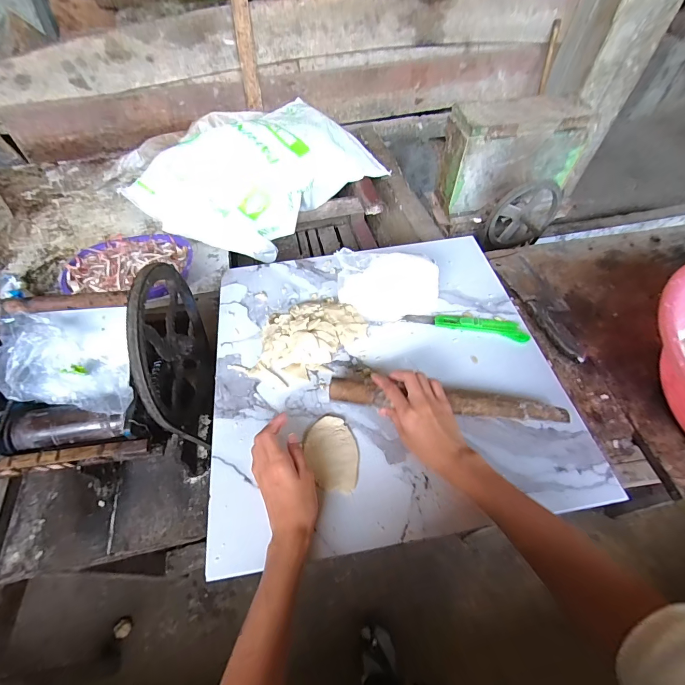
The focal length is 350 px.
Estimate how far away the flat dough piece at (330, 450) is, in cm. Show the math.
Endpoints: (317, 420), (350, 493)
Real size ≈ 10.4 cm
Size in the image = √((350 - 317)² + (493 - 420)²) = 80 px
Distance from the camera = focal length · real size / size in the image = 350 · 10.4 / 80 = 45.5 cm
